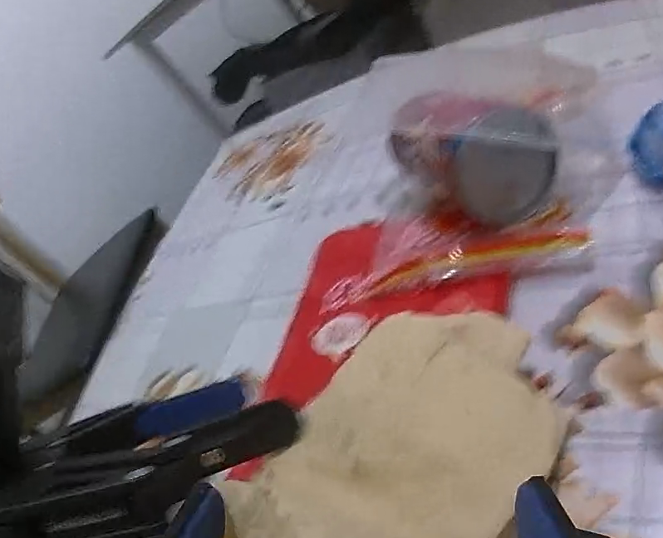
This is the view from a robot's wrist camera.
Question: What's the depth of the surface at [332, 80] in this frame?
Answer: 1.099 m

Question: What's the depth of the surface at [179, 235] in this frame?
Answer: 0.574 m

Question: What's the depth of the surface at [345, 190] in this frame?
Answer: 0.408 m

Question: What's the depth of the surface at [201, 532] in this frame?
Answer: 0.095 m

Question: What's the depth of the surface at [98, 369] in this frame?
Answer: 0.463 m

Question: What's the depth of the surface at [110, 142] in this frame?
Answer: 1.529 m

